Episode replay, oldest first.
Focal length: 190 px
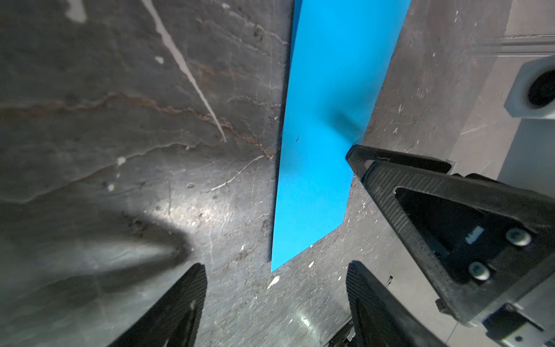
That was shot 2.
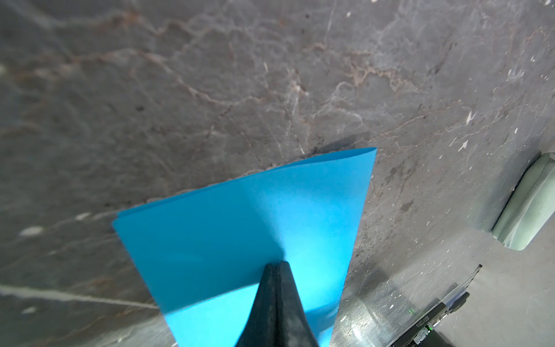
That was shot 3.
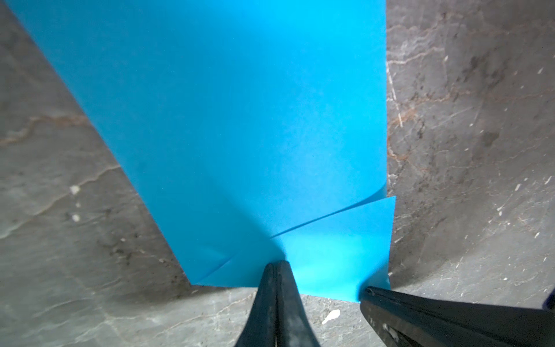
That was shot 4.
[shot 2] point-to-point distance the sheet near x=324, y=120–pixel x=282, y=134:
1.5 inches
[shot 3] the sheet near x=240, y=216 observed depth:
2.8 inches
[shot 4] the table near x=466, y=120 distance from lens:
4.0 inches
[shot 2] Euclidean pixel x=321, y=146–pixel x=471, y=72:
17.7 inches
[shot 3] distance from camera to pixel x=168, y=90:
1.9 inches
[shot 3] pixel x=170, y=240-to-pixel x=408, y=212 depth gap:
3.3 inches
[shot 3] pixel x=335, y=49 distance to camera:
2.5 inches
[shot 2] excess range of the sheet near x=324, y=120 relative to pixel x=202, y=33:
2.4 inches
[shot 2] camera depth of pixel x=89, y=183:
2.5 inches
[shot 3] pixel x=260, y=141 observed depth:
2.6 inches
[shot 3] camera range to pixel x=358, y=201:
3.9 inches
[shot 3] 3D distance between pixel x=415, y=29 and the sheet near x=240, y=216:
3.8 inches
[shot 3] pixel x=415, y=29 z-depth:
3.0 inches
